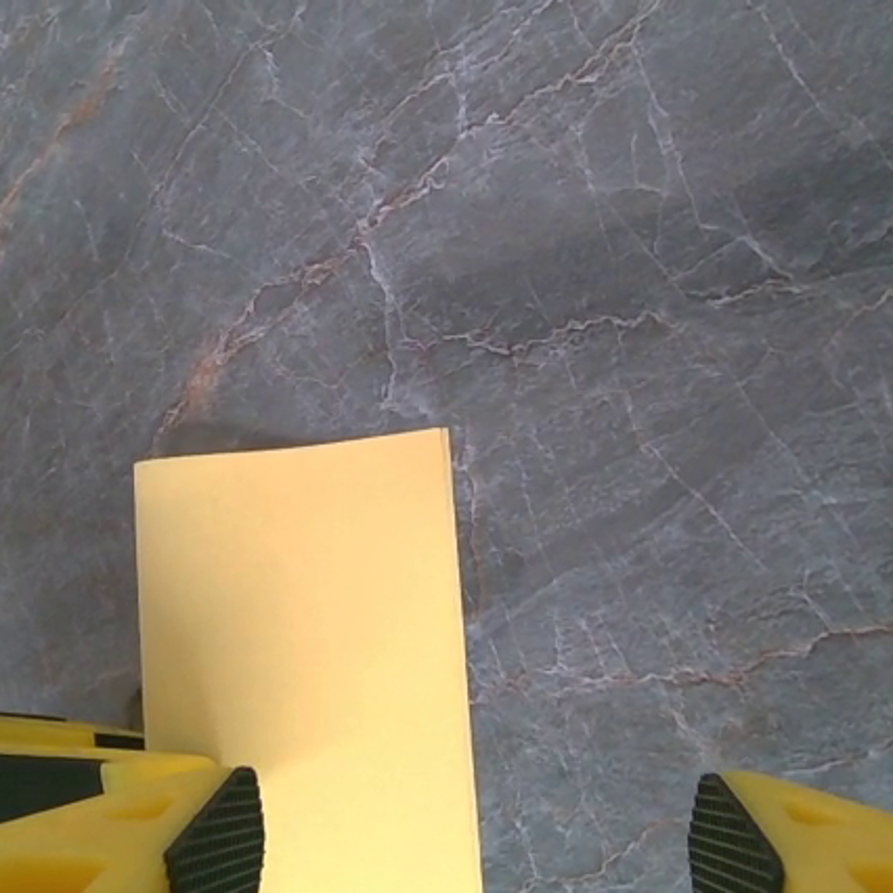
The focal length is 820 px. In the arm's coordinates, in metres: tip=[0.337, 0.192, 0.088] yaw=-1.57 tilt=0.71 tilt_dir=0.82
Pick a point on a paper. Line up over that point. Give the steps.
Paper: at (300, 577)
Going straight down, the gripper lands at: (679, 685)
Gap right in the image ~ -0.092 m
Gap up in the image ~ 0.016 m
Image right, in the arm's axes = (cos(yaw), sin(yaw)) = (cos(-1.57), sin(-1.57)) = (0.001, -1.000)
Image up, in the arm's axes = (-sin(yaw), cos(yaw)) = (1.000, 0.001)
Move = gap right * image right + gap up * image up = -0.092 * (0.001, -1.000) + 0.016 * (1.000, 0.001) = (0.016, 0.092) m
Target = tip + move = (0.337, 0.192) + (0.016, 0.092) = (0.353, 0.284) m
Distance to move = sqrt(0.016**2 + 0.092**2) = 0.093 m
Lined up already (within 0.02 m)? 0.093 >= 0.02, so no
